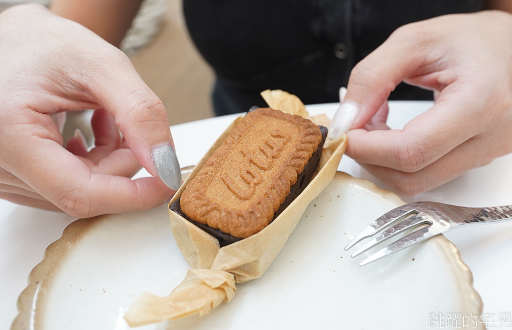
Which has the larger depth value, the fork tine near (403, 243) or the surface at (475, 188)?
The surface at (475, 188)
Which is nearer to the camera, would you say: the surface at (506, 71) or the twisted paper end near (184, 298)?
The twisted paper end near (184, 298)
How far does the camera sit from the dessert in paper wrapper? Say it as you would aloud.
Twenty centimetres
